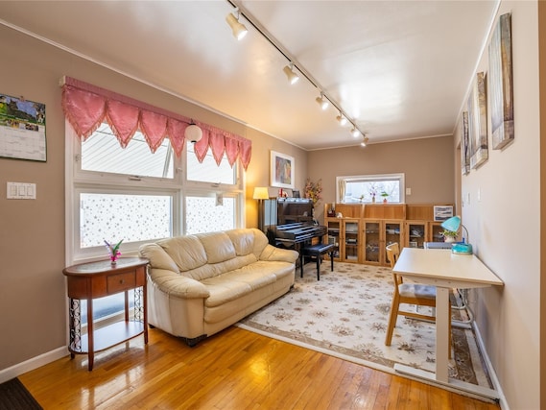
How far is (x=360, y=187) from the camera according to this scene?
6104mm

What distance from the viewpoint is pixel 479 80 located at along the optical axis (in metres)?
2.22

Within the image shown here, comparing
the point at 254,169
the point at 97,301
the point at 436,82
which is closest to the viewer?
the point at 97,301

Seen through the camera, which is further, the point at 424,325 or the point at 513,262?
the point at 424,325

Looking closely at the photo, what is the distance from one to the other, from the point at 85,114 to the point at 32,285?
145cm

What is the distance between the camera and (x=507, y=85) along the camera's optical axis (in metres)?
1.56

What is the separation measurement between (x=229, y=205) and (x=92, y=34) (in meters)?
2.62

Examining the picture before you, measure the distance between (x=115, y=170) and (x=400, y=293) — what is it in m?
2.93

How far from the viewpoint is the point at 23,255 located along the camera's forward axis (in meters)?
1.95

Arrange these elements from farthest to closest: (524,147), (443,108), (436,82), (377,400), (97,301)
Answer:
(443,108), (436,82), (97,301), (377,400), (524,147)

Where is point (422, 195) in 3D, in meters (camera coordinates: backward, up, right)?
(-5.46, 0.19, 2.92)

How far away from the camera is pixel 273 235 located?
4.54 meters

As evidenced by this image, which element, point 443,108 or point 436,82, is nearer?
point 436,82

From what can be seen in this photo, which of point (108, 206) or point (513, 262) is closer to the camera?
point (513, 262)

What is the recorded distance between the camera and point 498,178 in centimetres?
187

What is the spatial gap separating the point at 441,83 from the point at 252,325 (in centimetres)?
328

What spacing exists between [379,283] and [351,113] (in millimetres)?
2599

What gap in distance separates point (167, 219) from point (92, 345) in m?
1.50

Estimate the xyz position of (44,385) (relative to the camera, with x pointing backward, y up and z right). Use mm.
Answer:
(-1818, -1259, -1597)

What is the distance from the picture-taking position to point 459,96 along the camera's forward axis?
3.39 metres

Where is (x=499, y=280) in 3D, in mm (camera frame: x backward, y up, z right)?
(-1785, -480, 1429)

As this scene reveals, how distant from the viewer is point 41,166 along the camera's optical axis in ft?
6.75

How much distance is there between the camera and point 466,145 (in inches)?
123
